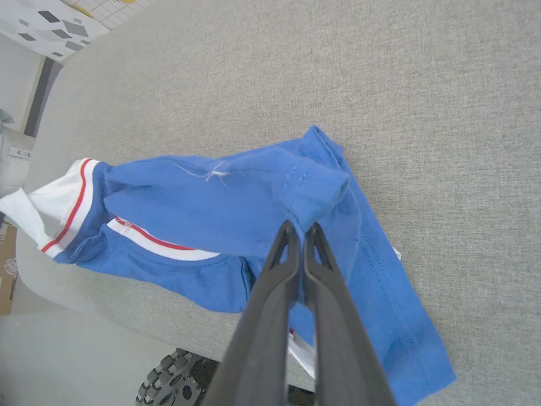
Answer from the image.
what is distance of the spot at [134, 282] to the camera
33.9cm, roughly.

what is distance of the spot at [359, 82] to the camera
20.8cm, roughly.

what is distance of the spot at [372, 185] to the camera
19.2cm, roughly.

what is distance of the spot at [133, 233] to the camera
29.3cm, roughly.

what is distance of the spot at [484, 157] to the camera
15.8cm, roughly.

